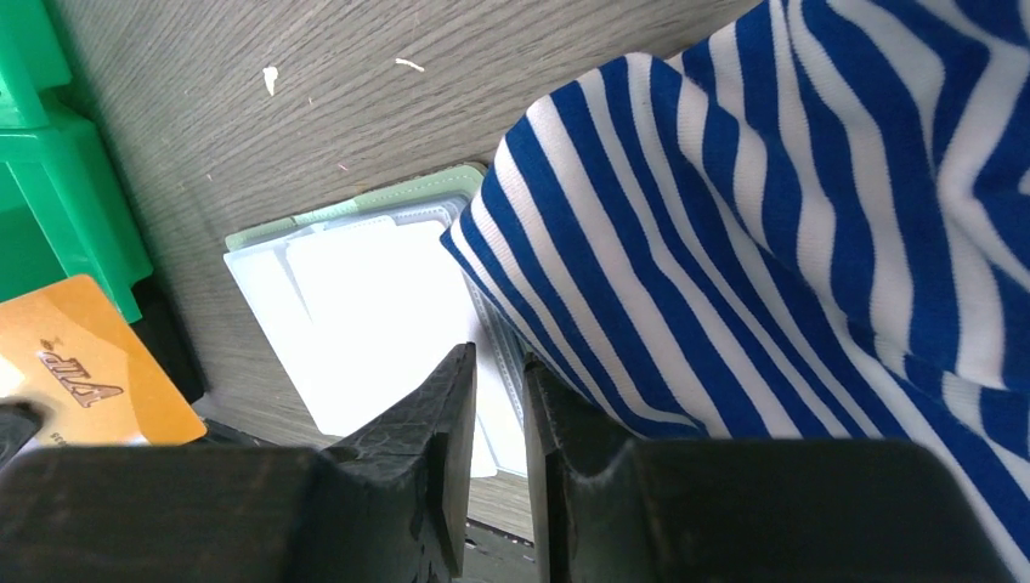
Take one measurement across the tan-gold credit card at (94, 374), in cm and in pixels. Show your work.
Actual size ≈ 4.7 cm
Endpoints: (43, 413), (139, 341)
Size in the image = √((139 - 43)² + (413 - 341)²) = 120 px
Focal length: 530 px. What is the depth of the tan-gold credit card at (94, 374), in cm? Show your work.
Distance = focal length · actual size / size in the image = 530 · 4.7 / 120 = 20.8 cm
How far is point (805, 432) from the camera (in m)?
0.08
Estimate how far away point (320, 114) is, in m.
0.16
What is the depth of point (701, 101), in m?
0.08
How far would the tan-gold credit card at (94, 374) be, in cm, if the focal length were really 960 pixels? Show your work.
Distance = focal length · actual size / size in the image = 960 · 4.7 / 120 = 37.6 cm
